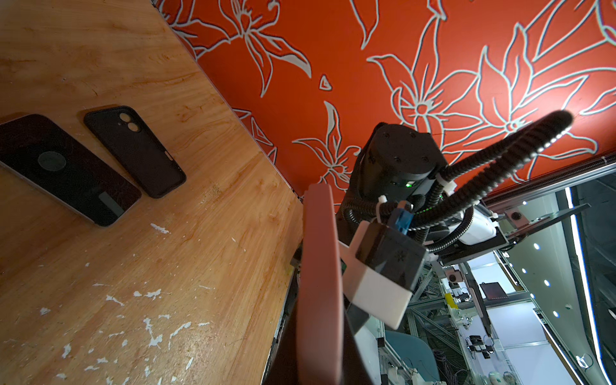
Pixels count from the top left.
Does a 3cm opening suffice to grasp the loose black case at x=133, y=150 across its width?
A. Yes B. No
B
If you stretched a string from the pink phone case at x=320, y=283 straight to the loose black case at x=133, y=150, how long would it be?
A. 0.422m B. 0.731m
A
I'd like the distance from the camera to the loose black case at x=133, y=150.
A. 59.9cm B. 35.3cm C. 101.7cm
B
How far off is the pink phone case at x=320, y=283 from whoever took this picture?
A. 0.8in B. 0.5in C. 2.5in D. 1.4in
C
